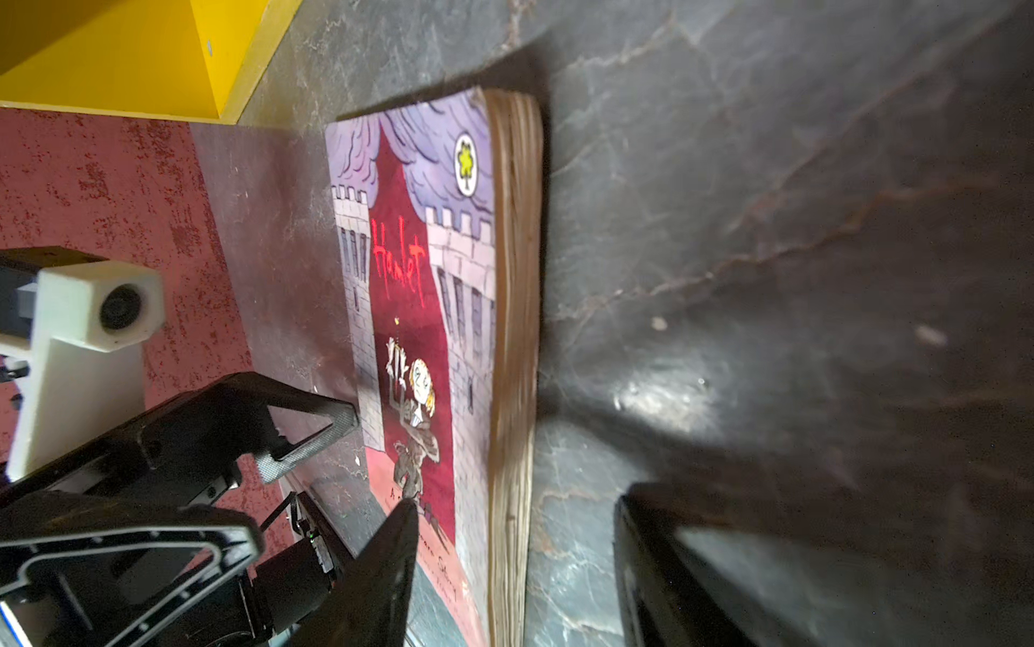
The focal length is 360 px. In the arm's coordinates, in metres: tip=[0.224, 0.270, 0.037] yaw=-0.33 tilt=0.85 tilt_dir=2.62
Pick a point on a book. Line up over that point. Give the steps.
Book: pixel (436, 167)
Where the gripper would land: (562, 478)
Offset right in the picture ~ -0.042 m
Offset up in the picture ~ 0.082 m
Picture right, in the arm's axes = (cos(yaw), sin(yaw)) = (cos(-0.33), sin(-0.33)) = (0.946, -0.324)
Picture up, in the arm's axes = (-sin(yaw), cos(yaw)) = (0.324, 0.946)
Move = offset right * picture right + offset up * picture up = -0.042 * (0.946, -0.324) + 0.082 * (0.324, 0.946) = (-0.013, 0.091) m
Target = tip + move = (0.224, 0.270) + (-0.013, 0.091) = (0.211, 0.361) m
Length of the move = sqrt((-0.013)**2 + 0.091**2) = 0.092 m
Lined up to begin with (within 0.02 m)? 0.092 >= 0.02, so no
